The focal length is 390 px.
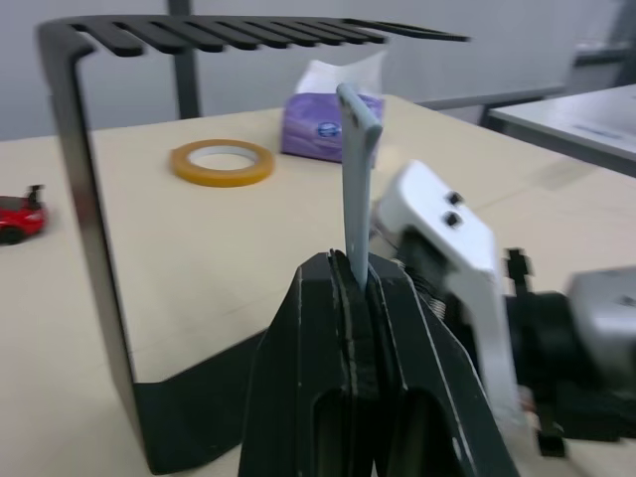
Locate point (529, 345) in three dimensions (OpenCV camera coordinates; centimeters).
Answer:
(8.6, 4.3, 15.6)

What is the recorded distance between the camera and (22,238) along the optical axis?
30.8cm

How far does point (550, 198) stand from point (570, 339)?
1.199 ft

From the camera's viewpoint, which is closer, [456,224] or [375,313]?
[375,313]

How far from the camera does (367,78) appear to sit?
50.3 centimetres

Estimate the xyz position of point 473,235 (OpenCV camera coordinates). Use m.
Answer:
(0.061, -0.001, 0.151)

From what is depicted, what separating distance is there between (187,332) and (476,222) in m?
0.18

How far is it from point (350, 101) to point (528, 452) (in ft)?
0.67

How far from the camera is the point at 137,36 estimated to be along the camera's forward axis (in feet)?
0.32

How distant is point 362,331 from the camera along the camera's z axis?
65mm

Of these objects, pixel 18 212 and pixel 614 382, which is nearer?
pixel 614 382

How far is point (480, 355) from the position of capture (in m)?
0.15

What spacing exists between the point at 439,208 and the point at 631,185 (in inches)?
20.67

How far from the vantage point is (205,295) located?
27.2 centimetres

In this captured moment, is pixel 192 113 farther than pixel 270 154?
Yes

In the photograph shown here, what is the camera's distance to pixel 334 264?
7.8cm

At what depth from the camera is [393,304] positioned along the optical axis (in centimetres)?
6.7
